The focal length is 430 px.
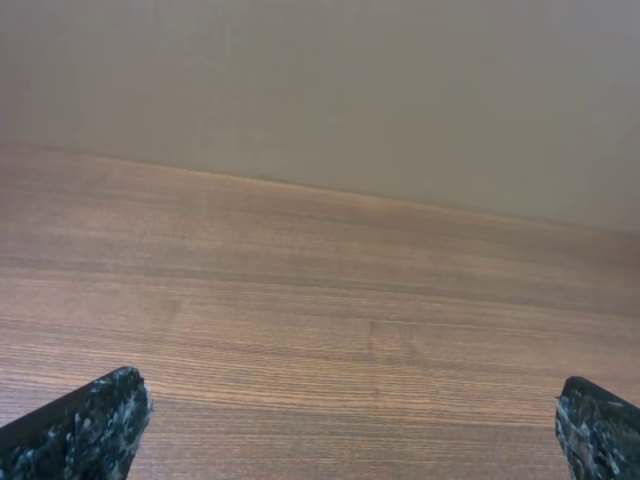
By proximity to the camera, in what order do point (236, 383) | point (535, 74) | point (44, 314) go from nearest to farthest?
point (236, 383), point (44, 314), point (535, 74)

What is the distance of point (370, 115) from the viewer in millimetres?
576

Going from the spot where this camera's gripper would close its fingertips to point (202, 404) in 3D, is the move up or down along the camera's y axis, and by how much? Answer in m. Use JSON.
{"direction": "down", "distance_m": 0.075}

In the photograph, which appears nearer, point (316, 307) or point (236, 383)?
point (236, 383)

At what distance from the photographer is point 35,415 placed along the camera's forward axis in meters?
0.073

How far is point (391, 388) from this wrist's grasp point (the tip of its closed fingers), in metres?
0.247

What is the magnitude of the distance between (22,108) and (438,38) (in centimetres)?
53.2

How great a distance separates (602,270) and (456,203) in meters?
0.218

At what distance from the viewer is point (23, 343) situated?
317 mm

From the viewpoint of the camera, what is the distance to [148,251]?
432 millimetres

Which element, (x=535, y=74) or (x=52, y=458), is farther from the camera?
(x=535, y=74)

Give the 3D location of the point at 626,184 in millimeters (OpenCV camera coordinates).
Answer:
(471, -86, 623)

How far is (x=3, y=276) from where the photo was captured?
1.221 feet

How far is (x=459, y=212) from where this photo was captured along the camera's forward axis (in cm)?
62.9

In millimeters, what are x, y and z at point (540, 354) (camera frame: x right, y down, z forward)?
(203, 105, 380)

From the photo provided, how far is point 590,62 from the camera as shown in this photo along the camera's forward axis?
0.535 metres

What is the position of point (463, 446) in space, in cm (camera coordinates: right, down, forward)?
(9.8, 14.2, 28.8)

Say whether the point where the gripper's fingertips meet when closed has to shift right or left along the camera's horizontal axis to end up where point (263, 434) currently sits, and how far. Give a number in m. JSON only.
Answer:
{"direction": "left", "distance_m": 0.043}

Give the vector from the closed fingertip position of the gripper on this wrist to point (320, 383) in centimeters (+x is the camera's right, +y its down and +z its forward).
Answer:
(-0.7, 7.2, 22.4)

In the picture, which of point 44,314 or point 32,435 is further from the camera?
point 44,314

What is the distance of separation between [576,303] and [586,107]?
0.286 m

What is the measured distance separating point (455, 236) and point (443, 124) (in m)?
0.156

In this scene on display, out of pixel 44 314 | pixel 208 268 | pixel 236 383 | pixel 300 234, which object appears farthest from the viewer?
pixel 300 234

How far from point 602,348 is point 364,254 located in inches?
10.19

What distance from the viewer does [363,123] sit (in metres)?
0.582

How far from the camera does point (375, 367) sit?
34.1 cm

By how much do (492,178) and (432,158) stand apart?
99mm
